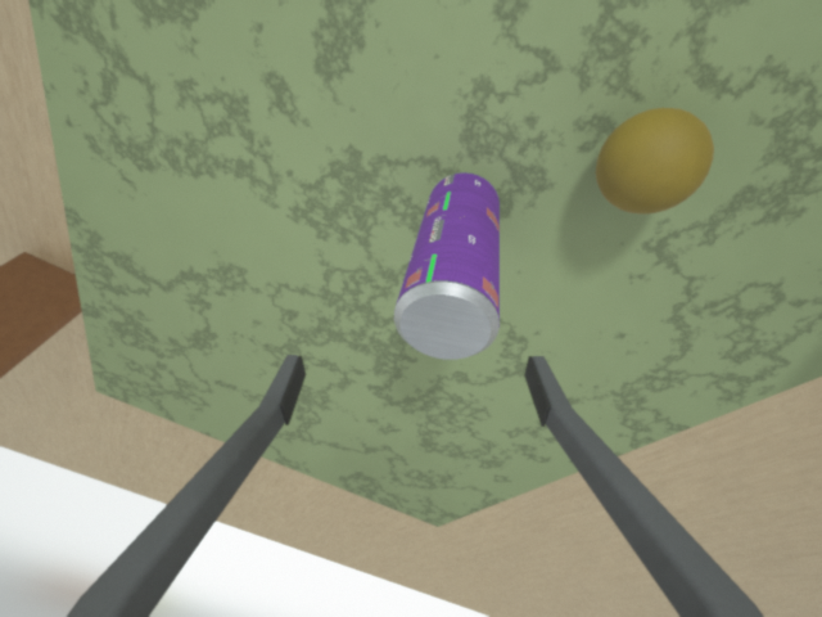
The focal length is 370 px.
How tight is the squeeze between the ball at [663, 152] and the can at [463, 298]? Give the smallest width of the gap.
Around 2.4 inches
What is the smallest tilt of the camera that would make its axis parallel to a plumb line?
Around 43 deg
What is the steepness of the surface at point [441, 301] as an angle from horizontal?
Around 1 deg
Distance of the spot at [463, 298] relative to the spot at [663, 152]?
Around 5.1 inches
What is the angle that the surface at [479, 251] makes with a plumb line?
Around 0 deg
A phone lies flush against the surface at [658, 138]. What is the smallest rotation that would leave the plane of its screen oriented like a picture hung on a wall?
Around 40 deg
